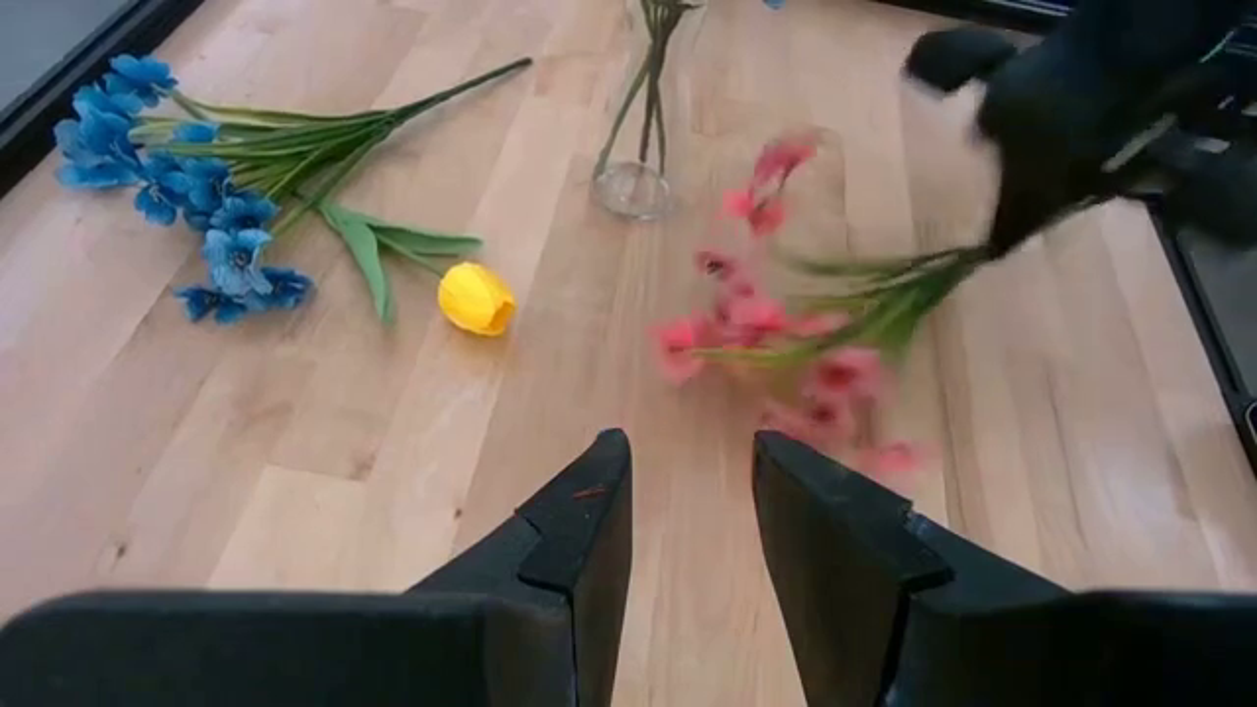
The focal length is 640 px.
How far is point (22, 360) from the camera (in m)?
0.309
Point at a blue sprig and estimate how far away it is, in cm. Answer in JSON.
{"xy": [197, 197], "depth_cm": 32.9}
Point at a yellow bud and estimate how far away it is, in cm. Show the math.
Pixel: (474, 297)
Edges: (440, 281), (512, 317)
Size in the image = √((512 - 440)² + (317 - 281)²) = 80 px
Real size ≈ 4.2 cm
Depth = focal length × real size / size in the image = 640 × 4.2 / 80 = 33.6 cm
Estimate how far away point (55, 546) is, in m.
0.268
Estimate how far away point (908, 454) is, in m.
0.340
